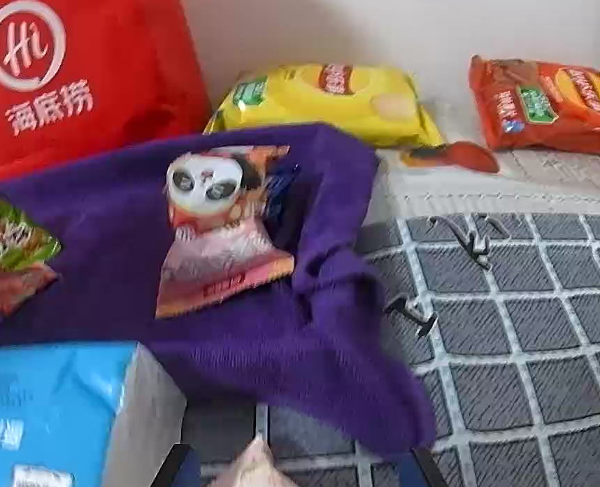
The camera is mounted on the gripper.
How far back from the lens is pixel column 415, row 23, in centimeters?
39.8 cm
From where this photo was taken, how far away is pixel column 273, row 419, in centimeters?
17.7 cm
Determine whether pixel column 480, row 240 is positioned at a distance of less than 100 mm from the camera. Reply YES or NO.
NO
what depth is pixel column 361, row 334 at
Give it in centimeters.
17.4 cm
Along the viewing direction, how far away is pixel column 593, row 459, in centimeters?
13.8 cm
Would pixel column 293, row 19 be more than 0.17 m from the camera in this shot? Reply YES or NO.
YES
